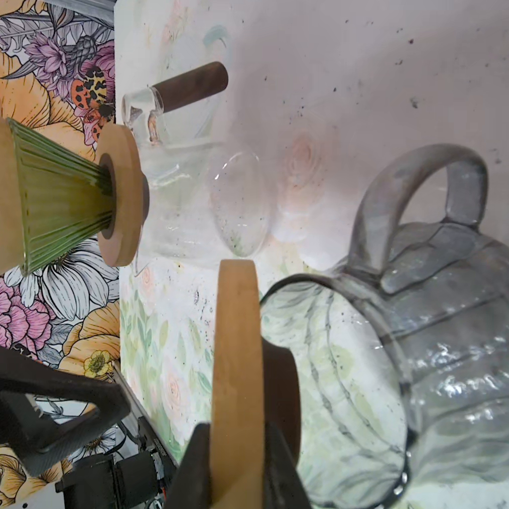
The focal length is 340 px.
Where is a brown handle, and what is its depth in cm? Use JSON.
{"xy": [203, 81], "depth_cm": 26.4}
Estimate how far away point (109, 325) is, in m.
0.78
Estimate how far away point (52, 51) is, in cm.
66.7
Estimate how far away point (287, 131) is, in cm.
26.2
